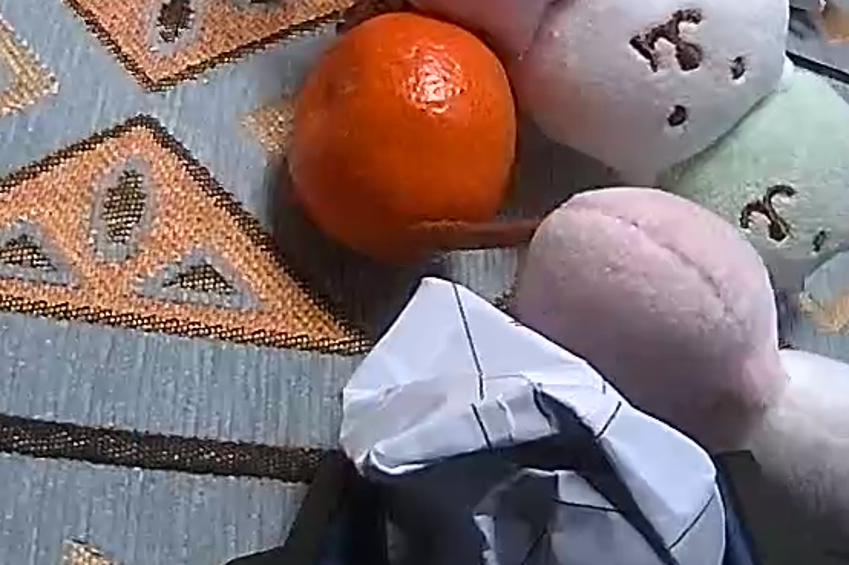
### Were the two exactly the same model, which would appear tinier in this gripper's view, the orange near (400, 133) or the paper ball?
The orange

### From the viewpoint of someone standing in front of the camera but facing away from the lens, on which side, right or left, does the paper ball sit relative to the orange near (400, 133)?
Right

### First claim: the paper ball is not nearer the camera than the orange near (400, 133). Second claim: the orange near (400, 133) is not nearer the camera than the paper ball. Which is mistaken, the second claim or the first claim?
The first claim

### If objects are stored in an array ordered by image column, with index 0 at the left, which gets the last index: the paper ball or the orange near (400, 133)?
The paper ball

